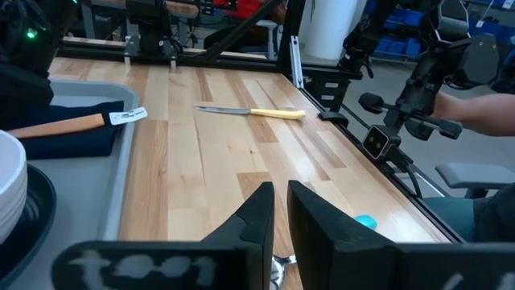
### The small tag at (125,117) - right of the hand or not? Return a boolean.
false

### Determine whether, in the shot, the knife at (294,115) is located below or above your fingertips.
above

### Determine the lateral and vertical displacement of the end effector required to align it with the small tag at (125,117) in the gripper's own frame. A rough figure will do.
left: 20 cm, then down: 3 cm

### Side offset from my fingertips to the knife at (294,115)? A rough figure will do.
right: 6 cm

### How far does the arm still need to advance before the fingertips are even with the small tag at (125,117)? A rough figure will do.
27 cm

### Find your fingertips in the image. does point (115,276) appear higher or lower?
lower

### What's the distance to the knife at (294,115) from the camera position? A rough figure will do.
52 cm

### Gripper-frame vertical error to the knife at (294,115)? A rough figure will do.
down: 6 cm

